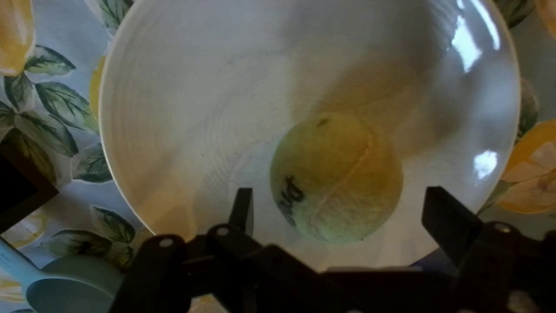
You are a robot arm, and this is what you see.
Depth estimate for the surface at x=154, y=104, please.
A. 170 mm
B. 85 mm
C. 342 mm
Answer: A
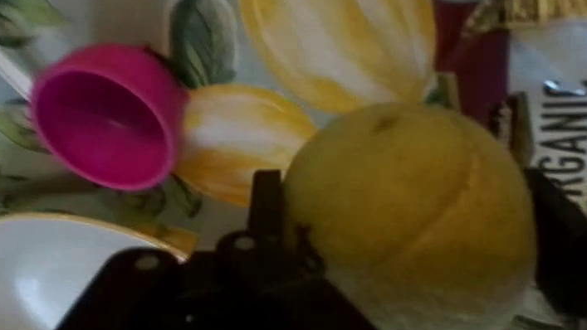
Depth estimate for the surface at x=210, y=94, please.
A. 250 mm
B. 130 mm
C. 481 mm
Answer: A
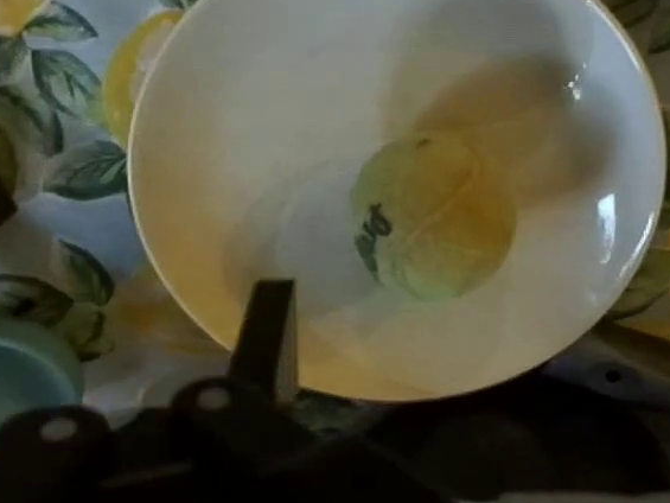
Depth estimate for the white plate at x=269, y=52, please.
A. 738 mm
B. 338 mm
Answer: B
